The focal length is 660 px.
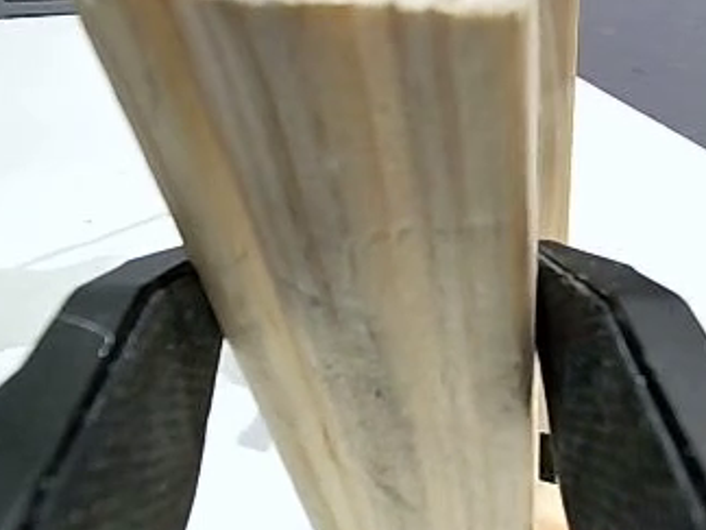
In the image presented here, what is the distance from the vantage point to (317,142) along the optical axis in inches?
2.68

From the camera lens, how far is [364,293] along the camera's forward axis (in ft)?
0.259

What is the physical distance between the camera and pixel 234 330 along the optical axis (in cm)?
8.8

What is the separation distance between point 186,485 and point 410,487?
3.3 cm

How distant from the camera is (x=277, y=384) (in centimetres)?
9.2

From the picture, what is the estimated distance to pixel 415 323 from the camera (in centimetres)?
8.1

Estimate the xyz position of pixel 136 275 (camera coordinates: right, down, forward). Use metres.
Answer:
(-0.026, 0.001, 0.081)

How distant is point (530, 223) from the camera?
74 millimetres

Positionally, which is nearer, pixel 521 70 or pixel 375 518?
pixel 521 70

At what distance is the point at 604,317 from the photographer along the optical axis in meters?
0.072

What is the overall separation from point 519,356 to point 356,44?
4.5 centimetres

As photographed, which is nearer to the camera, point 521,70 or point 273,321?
point 521,70

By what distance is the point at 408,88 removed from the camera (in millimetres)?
63

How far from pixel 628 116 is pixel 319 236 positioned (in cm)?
52.0

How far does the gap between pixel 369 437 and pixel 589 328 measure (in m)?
0.036

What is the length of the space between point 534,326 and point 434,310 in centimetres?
1.8

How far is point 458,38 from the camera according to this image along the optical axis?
60 mm

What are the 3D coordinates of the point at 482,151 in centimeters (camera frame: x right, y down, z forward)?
(1.3, -1.2, 6.7)

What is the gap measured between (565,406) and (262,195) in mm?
45

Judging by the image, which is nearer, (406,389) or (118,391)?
(118,391)

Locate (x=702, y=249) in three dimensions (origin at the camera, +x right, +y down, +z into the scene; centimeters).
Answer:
(20.9, -0.9, 38.5)
